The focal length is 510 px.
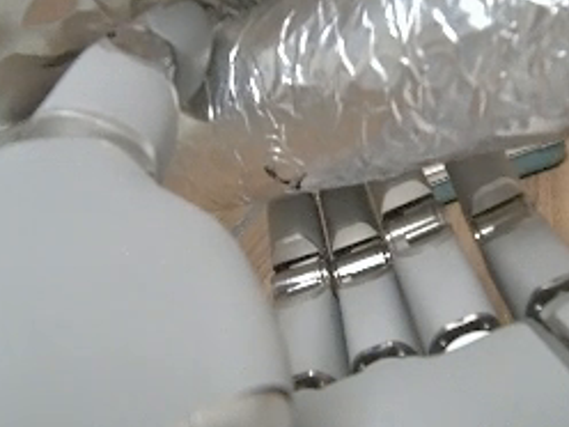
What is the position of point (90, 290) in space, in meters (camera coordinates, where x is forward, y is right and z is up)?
(0.054, -0.020, -0.007)

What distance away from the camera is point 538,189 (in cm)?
28.5

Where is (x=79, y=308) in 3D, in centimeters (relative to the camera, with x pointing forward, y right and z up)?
(5.2, -2.0, -0.9)

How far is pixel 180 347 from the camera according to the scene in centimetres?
5.3

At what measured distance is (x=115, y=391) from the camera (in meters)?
0.049

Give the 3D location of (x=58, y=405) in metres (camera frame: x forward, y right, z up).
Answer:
(0.047, -0.020, -0.016)

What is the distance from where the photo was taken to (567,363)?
0.201ft

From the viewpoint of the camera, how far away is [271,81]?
9.6 cm

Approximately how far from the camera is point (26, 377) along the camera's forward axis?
1.88 inches

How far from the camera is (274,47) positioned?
95 millimetres

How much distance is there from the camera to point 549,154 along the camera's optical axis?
11.80 inches

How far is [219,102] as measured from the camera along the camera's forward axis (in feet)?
0.336
